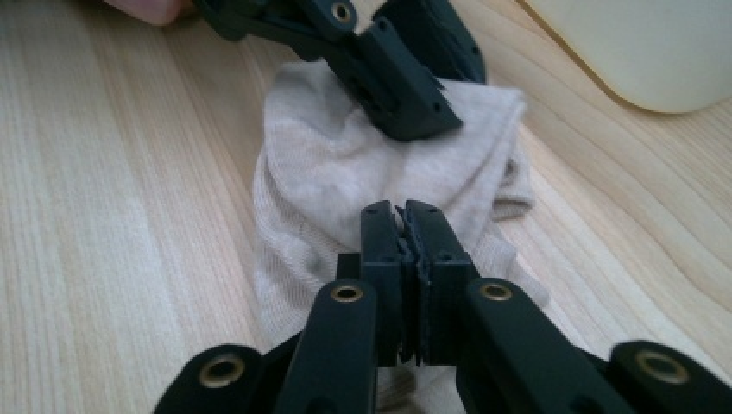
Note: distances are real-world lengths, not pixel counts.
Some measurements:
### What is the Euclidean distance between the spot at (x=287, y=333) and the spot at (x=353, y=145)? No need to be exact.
around 6 cm

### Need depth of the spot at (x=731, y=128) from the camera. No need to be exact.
around 15 cm

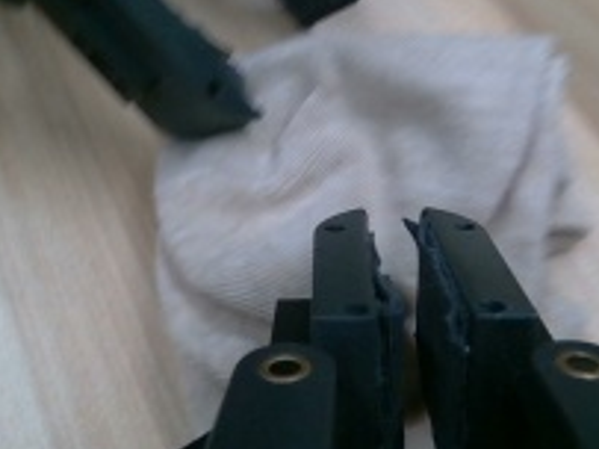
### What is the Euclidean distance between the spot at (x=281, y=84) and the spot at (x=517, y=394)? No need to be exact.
around 8 cm

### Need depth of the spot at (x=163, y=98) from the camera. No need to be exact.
around 13 cm

